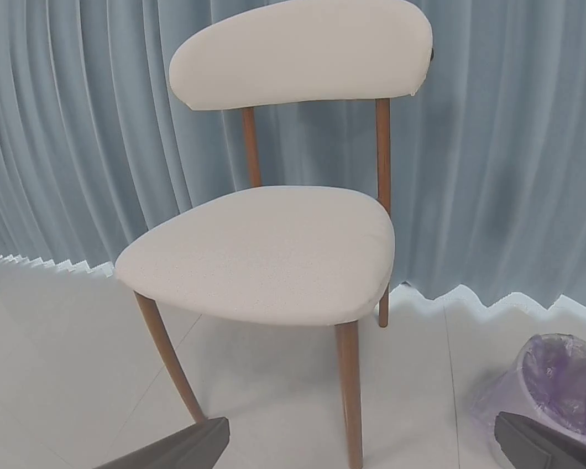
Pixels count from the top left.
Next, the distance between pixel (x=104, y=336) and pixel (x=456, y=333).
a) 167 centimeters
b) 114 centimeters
b
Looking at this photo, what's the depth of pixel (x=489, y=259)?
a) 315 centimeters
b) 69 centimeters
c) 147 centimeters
b
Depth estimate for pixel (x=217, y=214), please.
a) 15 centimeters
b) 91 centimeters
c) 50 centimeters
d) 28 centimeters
c
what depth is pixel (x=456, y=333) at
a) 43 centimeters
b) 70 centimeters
b
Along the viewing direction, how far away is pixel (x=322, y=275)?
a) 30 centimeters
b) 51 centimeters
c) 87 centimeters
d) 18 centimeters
a
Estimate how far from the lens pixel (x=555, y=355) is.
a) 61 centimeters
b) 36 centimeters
b
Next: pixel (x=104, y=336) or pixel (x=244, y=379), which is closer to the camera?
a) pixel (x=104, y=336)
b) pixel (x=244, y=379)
b
